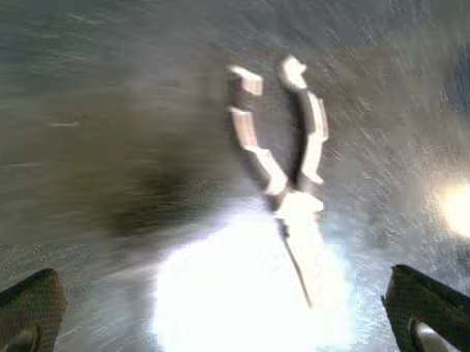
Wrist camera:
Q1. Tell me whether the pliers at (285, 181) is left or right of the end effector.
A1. right

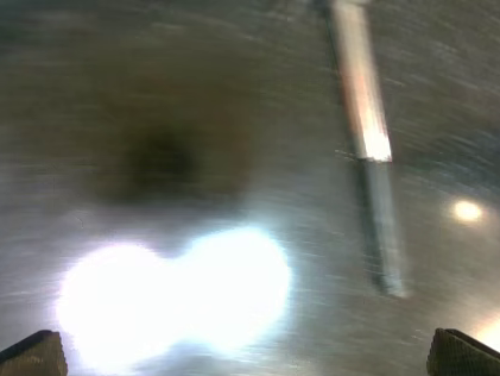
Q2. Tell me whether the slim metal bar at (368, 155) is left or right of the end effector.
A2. right

